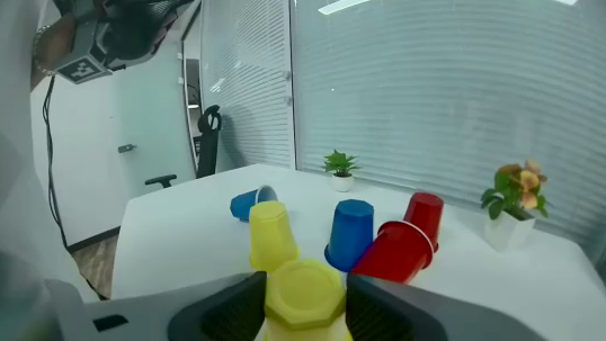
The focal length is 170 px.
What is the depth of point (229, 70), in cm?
85.1
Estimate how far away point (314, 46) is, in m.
0.472
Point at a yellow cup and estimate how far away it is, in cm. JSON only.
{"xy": [274, 245], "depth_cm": 19.6}
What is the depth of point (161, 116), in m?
1.615
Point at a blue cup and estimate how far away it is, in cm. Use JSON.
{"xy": [241, 204], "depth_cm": 31.2}
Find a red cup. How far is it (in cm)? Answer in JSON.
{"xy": [424, 212], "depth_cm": 20.1}
